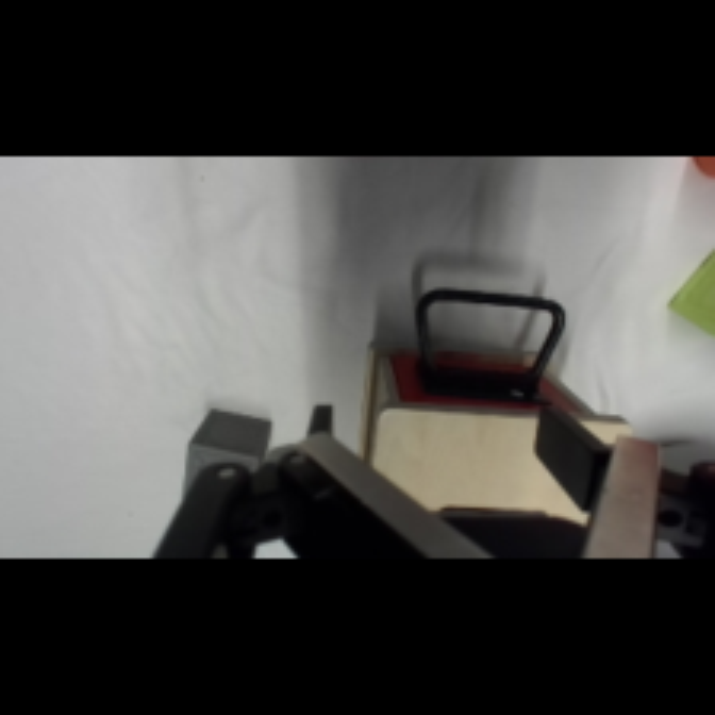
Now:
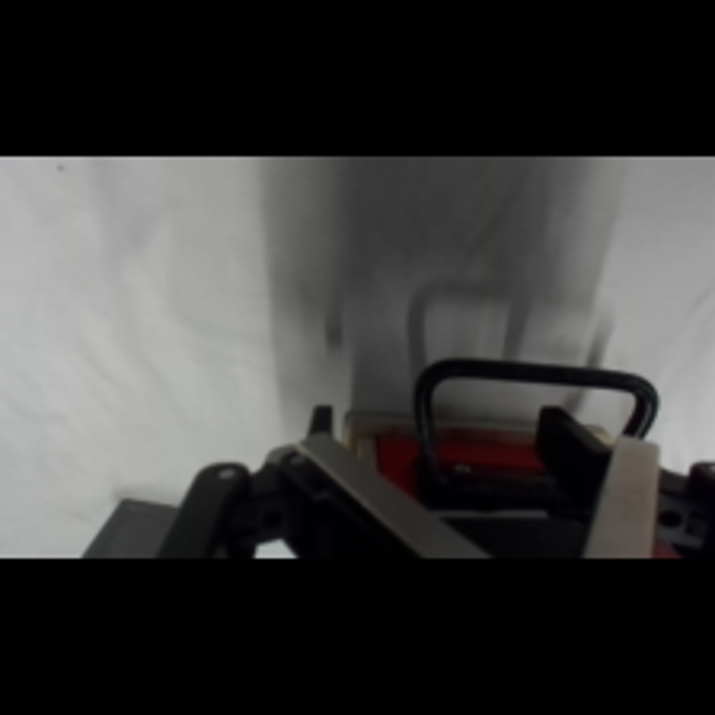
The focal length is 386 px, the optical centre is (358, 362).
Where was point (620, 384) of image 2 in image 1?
[541, 305]
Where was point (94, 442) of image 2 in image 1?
[197, 363]
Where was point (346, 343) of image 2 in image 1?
[371, 291]
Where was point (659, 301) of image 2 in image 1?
[575, 261]
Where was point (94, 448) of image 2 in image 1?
[196, 368]
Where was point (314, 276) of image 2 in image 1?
[351, 245]
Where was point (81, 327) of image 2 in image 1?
[199, 280]
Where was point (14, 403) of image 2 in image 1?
[147, 335]
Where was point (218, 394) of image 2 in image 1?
[284, 327]
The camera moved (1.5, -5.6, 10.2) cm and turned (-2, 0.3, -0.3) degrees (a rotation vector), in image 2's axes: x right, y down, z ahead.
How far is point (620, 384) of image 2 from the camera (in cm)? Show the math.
In image 1: (541, 305)
Lens distortion: small
With the camera's turn undone = (541, 305) rotated by (2, -0.3, 0.3) degrees = (540, 292)
Shift in y = 292 − 384 = -92 px
Pixels from centre = 292 − 362 = -70 px
Depth = (focal length × move down − pixels from centre × move ahead) / shift = (386 × (-5.6) − (-70) × 10.2) / (-92) = (-2161.6 − (-714)) / (-92) = -1447.6 / (-92) = 15.7 cm
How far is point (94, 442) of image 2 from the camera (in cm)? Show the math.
In image 1: (197, 363)
Lens distortion: small
With the camera's turn undone = (197, 363) rotated by (2, -0.3, 0.3) degrees = (195, 349)
Shift in x = 195 − 94 = 101 px
Pixels from centre = 195 − 358 = -163 px
Depth = (focal length × move right − pixels from centre × move ahead) / shift = (386 × 1.5 − (-163) × 10.2) / 101 = (579 − (-1662.6)) / 101 = 2241.6 / 101 = 22.2 cm
